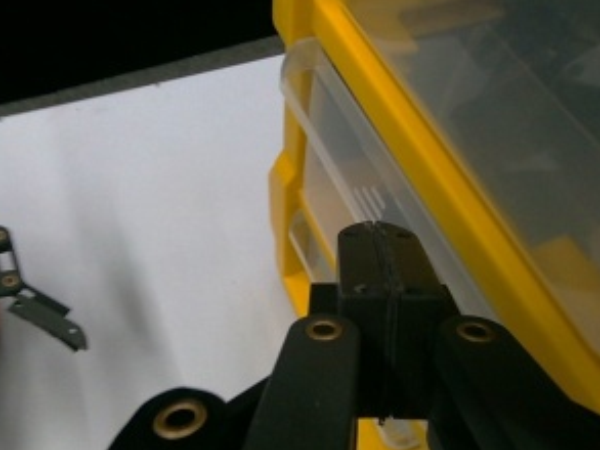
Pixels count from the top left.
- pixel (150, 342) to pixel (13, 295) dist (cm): 9
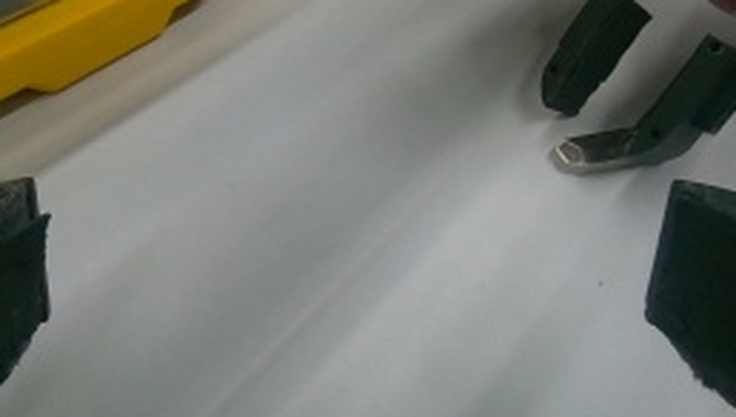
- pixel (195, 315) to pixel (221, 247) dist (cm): 2
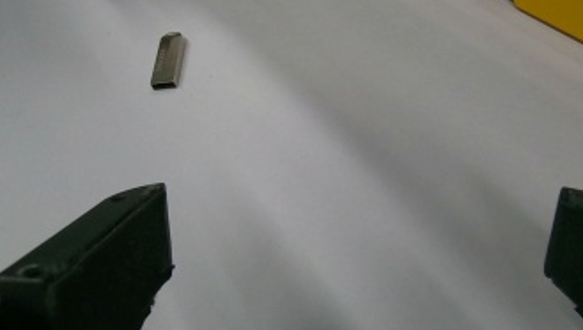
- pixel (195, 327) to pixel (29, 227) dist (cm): 9
